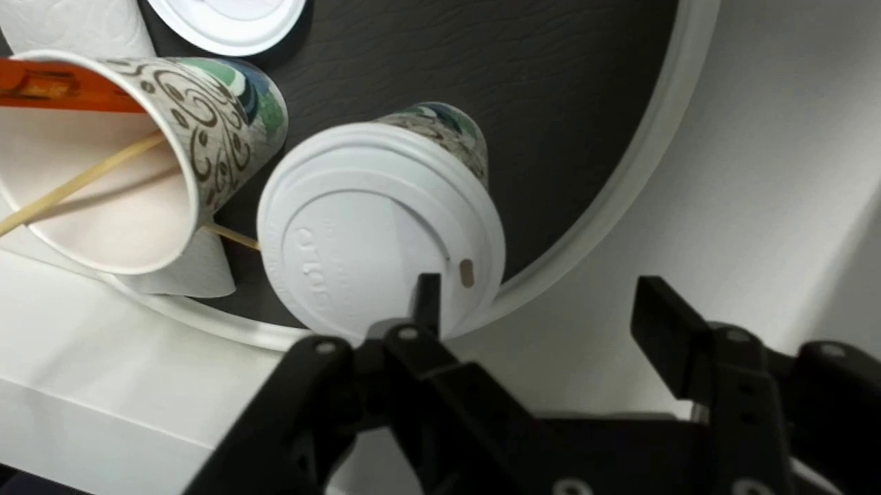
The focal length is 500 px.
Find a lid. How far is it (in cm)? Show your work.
Location: (364, 227)
Edges: (259, 240), (501, 223)
Apparent span = √((501 − 259)² + (240 − 223)²) = 243 px
Real span ≈ 8.6 cm
Depth = focal length × real span / apparent span = 500 × 8.6 / 243 = 17.7 cm
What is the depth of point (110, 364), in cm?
33.7
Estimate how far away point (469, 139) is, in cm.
22.6
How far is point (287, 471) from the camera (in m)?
0.081
